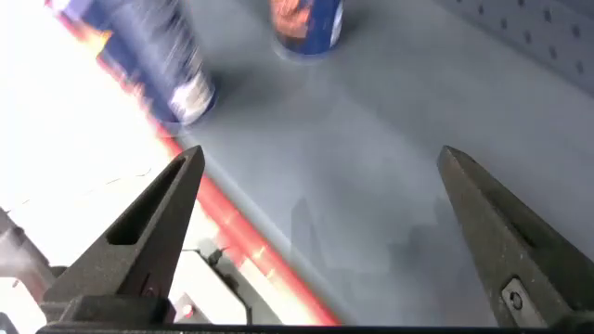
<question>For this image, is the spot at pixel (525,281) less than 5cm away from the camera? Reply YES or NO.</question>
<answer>NO.</answer>
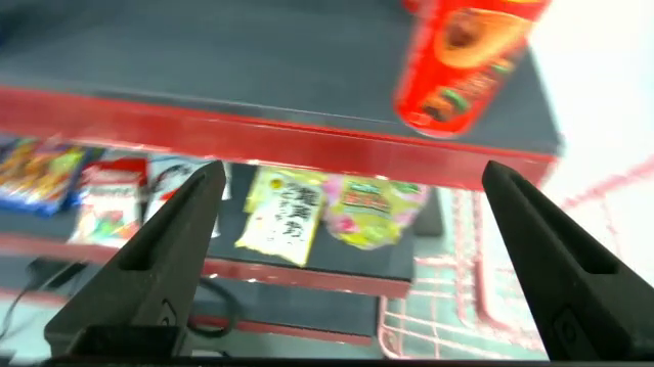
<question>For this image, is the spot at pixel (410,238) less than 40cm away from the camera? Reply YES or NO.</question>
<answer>NO.</answer>
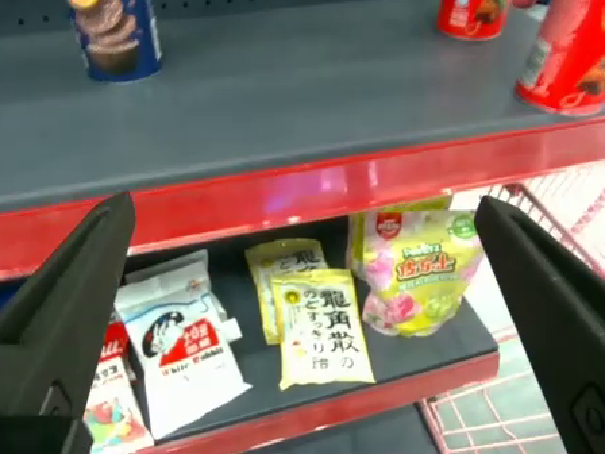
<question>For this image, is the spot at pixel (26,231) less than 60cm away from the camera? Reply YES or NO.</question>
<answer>YES.</answer>
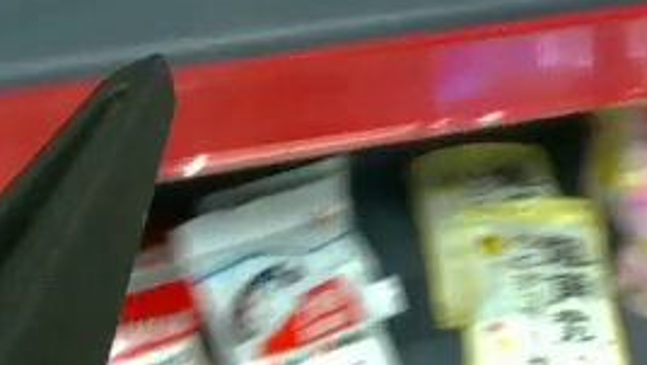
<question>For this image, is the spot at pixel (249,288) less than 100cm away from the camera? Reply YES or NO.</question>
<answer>YES.</answer>
